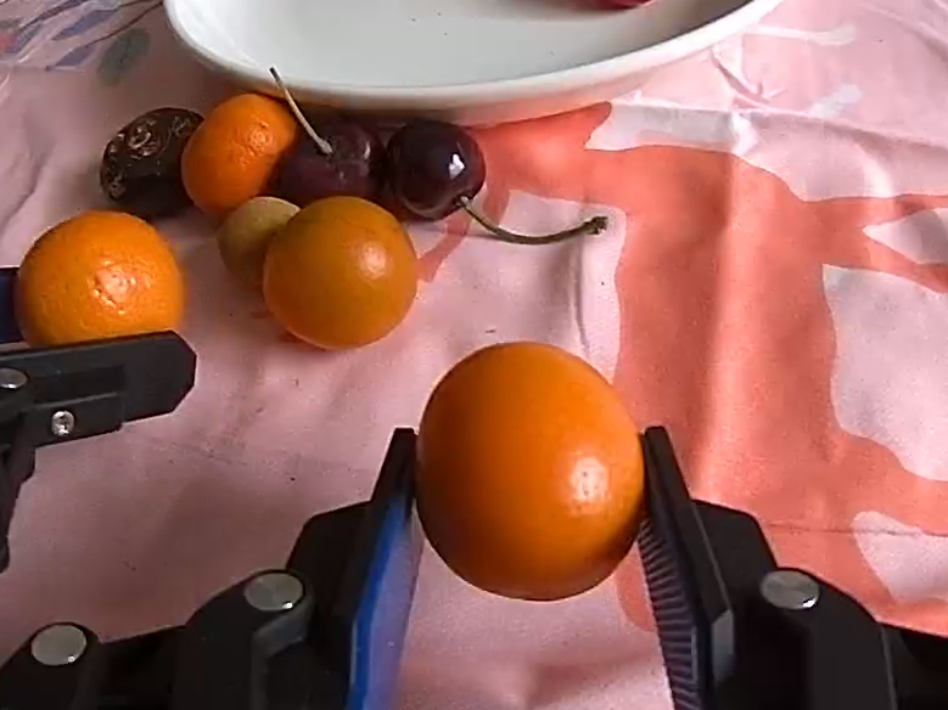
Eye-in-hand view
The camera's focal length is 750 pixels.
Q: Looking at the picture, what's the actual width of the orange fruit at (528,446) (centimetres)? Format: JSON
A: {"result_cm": 3.2}
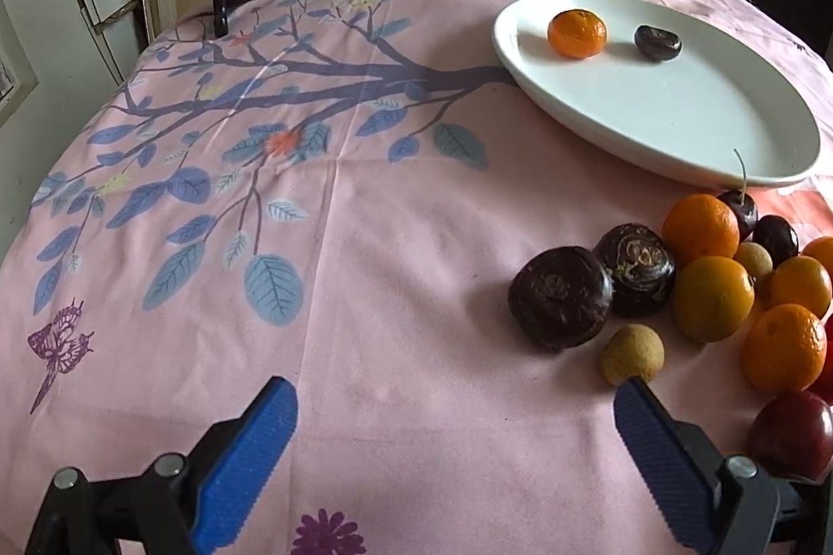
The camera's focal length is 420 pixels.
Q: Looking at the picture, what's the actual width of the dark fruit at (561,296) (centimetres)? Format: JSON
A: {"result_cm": 3.9}
